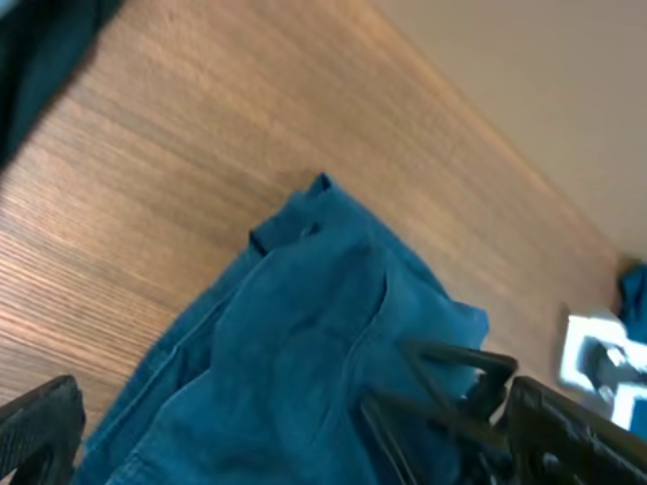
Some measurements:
<question>How far to the left or right of where the gripper is pointing is the navy cloth at pixel (232, 411) in millimeters? Tell me briefly.</question>
<answer>38 mm left, roughly.</answer>
<question>The garment at pixel (4, 54) left of the gripper? Yes or no?</question>
<answer>yes</answer>
<question>how far do I still have to push forward to be even with the garment at pixel (4, 54)
Report lengths in millimeters. Answer in a sentence.</question>
<answer>That'd be 165 mm.</answer>
<question>how far do I still have to push forward to be even with the navy cloth at pixel (232, 411)
Report lengths in millimeters. Tell me briefly.</question>
<answer>About 120 mm.</answer>
